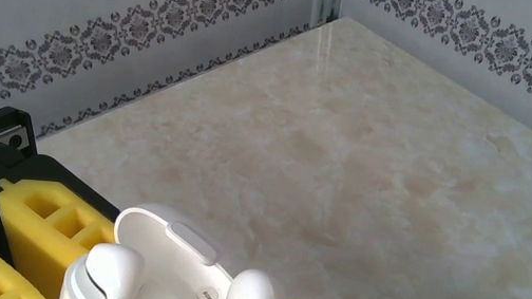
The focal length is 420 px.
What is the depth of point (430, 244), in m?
0.45
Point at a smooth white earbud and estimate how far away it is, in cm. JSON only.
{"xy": [115, 267], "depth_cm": 10.5}
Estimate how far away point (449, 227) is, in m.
0.46
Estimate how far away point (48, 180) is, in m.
0.14
